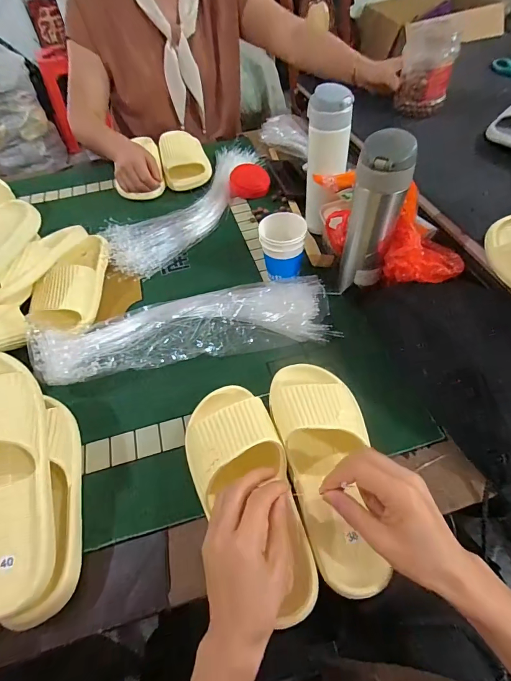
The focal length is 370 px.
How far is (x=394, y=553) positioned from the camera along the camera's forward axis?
0.29m

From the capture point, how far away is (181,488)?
1.417ft

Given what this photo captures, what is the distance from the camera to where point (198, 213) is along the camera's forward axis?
76.2 cm

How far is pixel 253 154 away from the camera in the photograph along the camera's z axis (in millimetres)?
892

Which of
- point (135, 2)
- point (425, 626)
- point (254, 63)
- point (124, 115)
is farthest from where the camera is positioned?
point (254, 63)

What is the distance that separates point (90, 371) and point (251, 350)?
0.22 meters

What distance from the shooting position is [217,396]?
1.508 feet

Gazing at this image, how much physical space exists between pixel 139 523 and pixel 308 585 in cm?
18.7

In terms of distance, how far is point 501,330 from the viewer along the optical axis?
415mm

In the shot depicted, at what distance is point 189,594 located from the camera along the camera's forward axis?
36.1 cm

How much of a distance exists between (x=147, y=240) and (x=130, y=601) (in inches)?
21.70

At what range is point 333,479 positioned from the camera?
0.33 m

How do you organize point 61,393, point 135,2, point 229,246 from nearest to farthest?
1. point 61,393
2. point 229,246
3. point 135,2

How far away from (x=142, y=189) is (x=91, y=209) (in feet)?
0.46

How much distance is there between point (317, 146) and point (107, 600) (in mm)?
649

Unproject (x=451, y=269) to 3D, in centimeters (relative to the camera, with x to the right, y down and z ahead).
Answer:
(25.0, -9.1, 46.8)

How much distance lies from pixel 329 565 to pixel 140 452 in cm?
24.6

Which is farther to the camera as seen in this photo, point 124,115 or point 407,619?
point 124,115

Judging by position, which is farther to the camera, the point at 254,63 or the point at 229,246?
the point at 254,63

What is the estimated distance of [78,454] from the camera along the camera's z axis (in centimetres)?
44.0

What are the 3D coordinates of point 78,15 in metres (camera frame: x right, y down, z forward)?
(-0.415, -0.759, 0.855)

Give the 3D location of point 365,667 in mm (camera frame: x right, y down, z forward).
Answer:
(106, 316, 353)

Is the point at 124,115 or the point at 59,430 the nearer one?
the point at 59,430
